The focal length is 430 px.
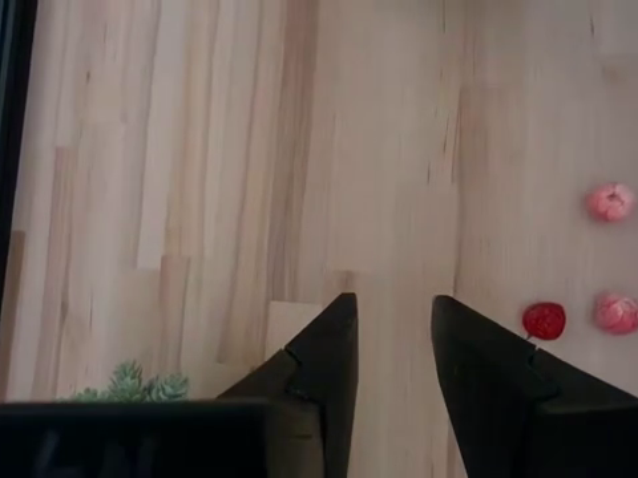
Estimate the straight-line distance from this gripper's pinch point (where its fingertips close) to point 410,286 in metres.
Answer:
0.20

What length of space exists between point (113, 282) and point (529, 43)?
14.65 inches

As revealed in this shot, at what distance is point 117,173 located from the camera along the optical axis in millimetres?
380

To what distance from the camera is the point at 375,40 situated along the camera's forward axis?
32.7 centimetres

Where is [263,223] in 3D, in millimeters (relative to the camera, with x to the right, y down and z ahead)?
(-42, -12, 337)

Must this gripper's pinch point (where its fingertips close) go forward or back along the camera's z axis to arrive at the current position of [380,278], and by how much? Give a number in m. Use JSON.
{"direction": "forward", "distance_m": 0.199}

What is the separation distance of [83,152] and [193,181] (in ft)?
0.37

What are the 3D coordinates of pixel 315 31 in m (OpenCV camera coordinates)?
(-0.002, -0.165, 0.342)

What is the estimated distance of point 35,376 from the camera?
381 mm

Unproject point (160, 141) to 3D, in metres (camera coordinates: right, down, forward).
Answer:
(-0.132, -0.082, 0.372)

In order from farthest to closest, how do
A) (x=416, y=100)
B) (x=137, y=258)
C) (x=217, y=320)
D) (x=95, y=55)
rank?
(x=95, y=55) > (x=137, y=258) > (x=217, y=320) > (x=416, y=100)

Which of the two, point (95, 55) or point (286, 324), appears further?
point (95, 55)

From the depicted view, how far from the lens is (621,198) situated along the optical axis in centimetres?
25.1

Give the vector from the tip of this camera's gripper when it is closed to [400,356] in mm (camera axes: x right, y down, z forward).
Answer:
(38, 62, 189)

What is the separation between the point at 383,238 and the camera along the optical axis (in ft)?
1.01

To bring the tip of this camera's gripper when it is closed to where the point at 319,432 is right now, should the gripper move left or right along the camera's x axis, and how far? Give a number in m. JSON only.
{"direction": "left", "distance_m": 0.019}

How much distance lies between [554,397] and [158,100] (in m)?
0.39

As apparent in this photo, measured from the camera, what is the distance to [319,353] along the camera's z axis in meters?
0.07

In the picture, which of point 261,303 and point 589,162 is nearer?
point 589,162

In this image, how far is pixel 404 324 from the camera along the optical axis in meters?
0.30

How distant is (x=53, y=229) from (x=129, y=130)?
10.9 cm

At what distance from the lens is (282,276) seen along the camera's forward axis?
328mm

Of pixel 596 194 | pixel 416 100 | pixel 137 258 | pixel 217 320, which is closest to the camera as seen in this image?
pixel 596 194

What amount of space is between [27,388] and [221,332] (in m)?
0.19

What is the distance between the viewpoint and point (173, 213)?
0.36 metres

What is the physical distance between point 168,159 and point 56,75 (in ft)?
0.48

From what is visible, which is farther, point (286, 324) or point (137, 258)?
point (137, 258)
